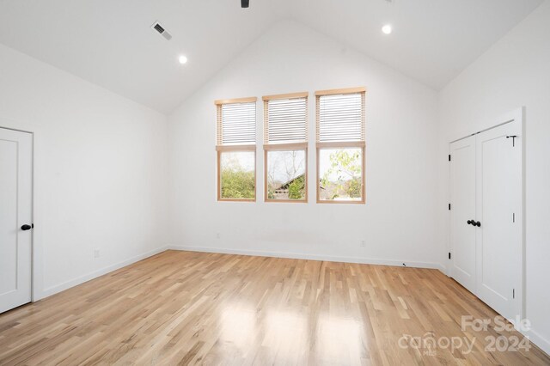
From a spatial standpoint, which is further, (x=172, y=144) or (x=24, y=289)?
(x=172, y=144)

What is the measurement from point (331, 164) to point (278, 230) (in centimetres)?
177

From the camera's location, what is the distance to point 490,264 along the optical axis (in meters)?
2.94

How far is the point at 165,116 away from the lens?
18.4 feet

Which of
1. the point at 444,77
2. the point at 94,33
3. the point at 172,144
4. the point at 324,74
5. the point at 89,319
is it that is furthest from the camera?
the point at 172,144

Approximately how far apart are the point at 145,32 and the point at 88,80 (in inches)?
48.9

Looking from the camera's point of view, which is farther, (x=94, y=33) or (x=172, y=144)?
(x=172, y=144)

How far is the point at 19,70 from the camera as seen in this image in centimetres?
299

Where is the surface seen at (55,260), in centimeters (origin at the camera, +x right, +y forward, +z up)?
(-315, 337, -111)

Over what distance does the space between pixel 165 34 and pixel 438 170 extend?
17.3ft

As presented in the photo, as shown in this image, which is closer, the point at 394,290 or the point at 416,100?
the point at 394,290

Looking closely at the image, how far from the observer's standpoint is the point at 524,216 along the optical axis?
241cm

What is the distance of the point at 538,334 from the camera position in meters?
2.20

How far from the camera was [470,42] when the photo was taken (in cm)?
298

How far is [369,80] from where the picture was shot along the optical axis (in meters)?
4.56

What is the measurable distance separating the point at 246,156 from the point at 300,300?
323cm

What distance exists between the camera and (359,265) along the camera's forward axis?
447cm

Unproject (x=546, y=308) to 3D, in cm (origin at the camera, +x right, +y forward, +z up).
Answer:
(247, 214, -115)

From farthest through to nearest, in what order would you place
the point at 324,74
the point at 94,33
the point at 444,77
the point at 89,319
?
the point at 324,74
the point at 444,77
the point at 94,33
the point at 89,319

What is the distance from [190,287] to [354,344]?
240 cm

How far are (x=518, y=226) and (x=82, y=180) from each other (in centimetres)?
581

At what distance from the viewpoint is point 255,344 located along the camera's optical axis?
2203mm

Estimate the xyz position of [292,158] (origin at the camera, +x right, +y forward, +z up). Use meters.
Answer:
(0.38, 5.05, 0.53)
